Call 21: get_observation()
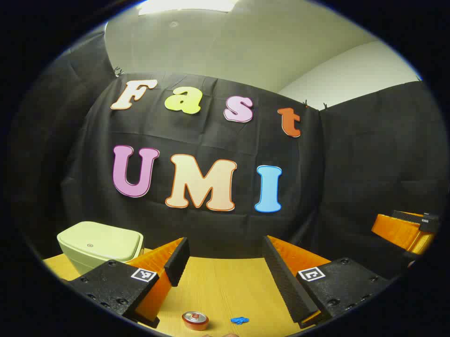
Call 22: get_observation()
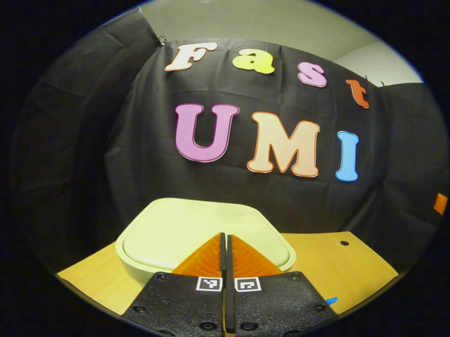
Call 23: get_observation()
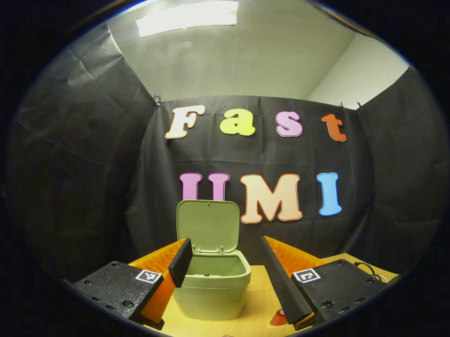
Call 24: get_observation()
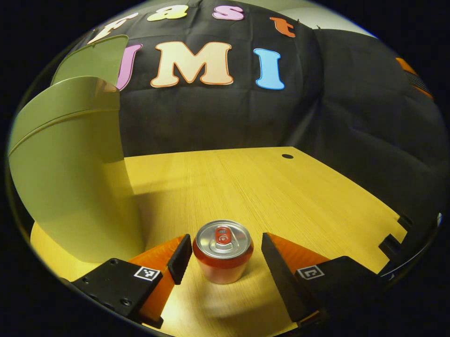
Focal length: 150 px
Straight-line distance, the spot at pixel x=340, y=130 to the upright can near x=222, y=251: 82 cm.
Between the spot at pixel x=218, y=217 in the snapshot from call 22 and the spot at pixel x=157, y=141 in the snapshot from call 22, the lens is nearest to the spot at pixel x=218, y=217 in the snapshot from call 22.
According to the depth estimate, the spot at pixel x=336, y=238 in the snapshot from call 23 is 61 cm from the camera.
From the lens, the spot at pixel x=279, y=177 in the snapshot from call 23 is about 80 cm away.
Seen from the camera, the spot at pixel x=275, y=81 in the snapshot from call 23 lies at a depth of 179 cm.
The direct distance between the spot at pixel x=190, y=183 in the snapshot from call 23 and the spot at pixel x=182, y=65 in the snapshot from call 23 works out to 189 cm.
